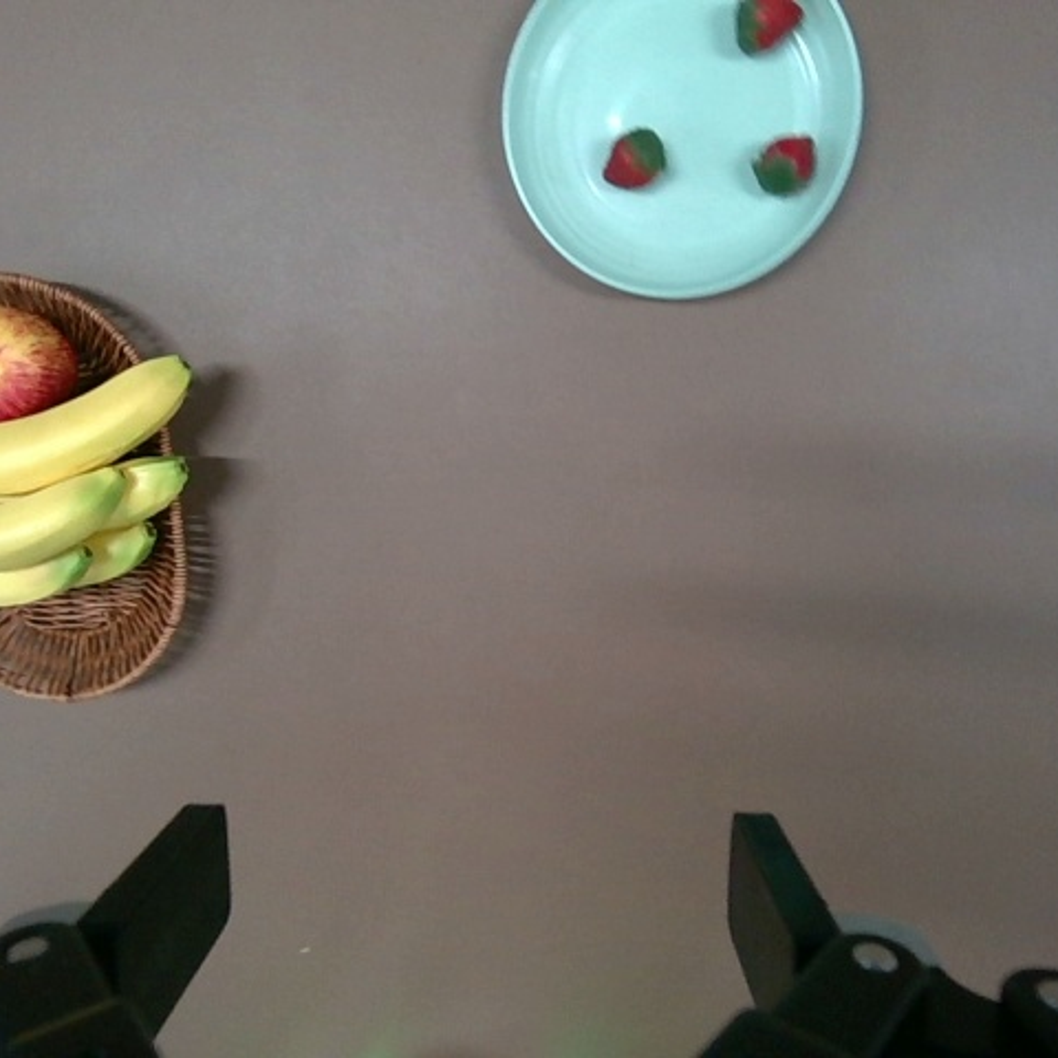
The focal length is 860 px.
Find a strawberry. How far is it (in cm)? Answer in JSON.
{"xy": [638, 159], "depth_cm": 47.5}
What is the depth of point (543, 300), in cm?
52.7
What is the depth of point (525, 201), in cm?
48.7
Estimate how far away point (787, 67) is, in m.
0.482
